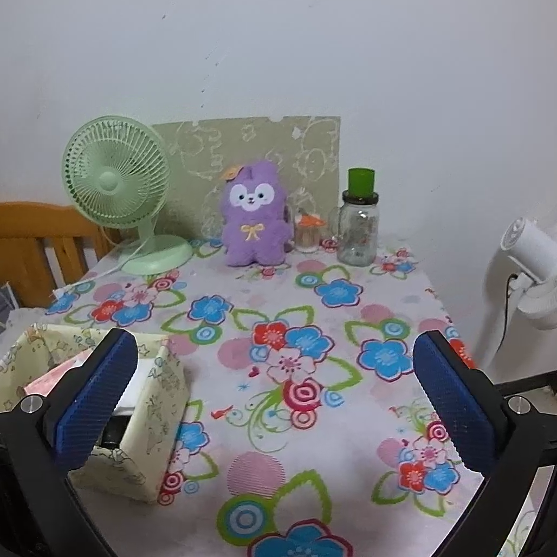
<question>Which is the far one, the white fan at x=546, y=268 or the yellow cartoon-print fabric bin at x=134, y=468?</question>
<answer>The white fan is the farther one.</answer>
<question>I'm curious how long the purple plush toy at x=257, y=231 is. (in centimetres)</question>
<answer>Roughly 21.8 centimetres at its longest.</answer>
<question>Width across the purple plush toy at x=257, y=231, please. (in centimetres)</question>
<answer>It's about 12.6 centimetres across.</answer>
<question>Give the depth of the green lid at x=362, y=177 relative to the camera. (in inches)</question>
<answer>Maybe 23.5 inches.</answer>
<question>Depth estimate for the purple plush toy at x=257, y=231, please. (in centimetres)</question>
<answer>Roughly 65.2 centimetres.</answer>
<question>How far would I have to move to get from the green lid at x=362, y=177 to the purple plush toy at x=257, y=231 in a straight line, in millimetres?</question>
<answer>227 millimetres or so.</answer>
